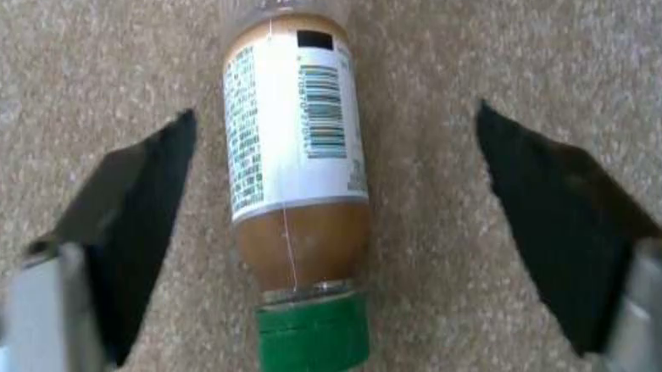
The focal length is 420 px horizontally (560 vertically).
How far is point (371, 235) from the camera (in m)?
0.183
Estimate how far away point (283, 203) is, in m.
0.134
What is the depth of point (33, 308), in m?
0.069
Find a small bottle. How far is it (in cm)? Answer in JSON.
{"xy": [299, 199], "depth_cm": 13.4}
